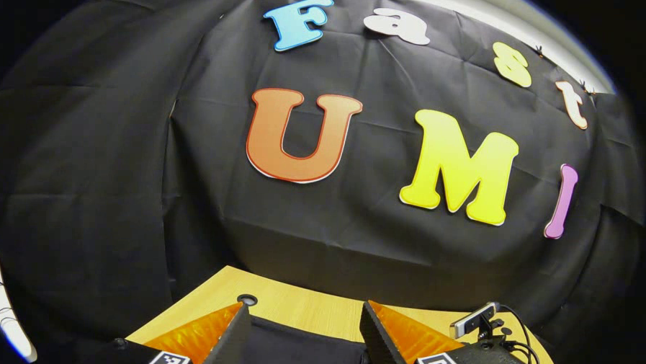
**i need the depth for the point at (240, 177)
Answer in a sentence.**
From the lens, the point at (240, 177) is about 23.4 in away.

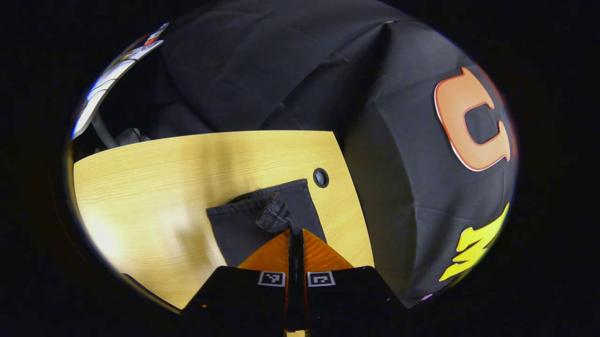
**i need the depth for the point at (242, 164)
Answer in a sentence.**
From the lens, the point at (242, 164) is about 10.0 in away.

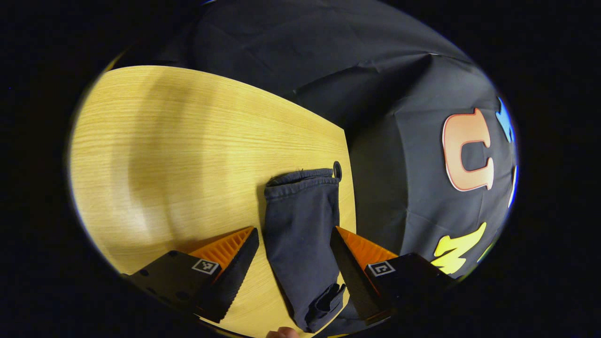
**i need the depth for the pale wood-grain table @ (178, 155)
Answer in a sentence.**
From the lens, the pale wood-grain table @ (178, 155) is about 3.4 in away.

